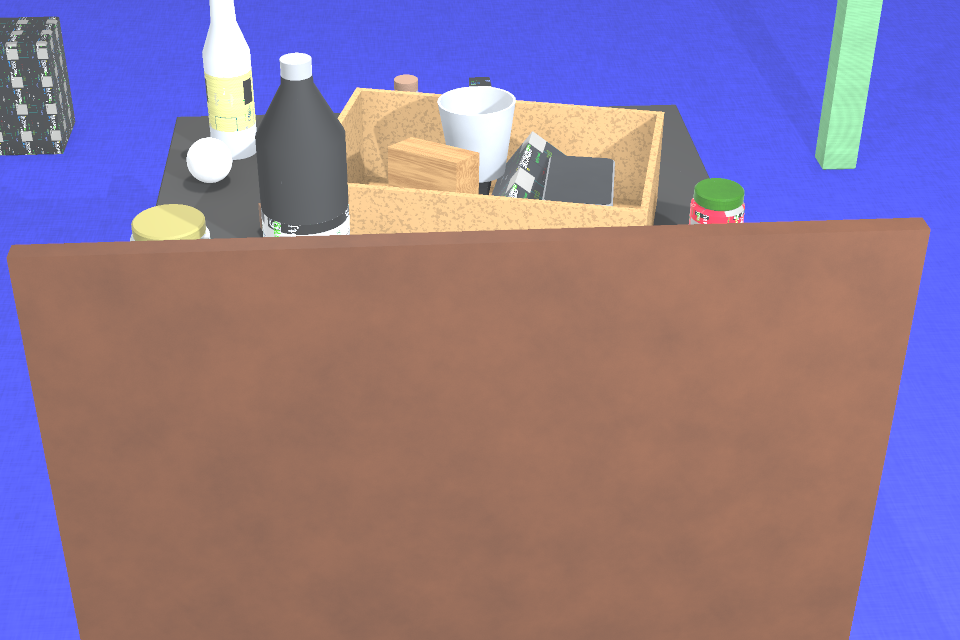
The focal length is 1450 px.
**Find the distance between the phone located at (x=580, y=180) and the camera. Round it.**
5 feet

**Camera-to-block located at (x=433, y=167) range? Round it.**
5 feet

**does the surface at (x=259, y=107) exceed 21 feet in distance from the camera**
no

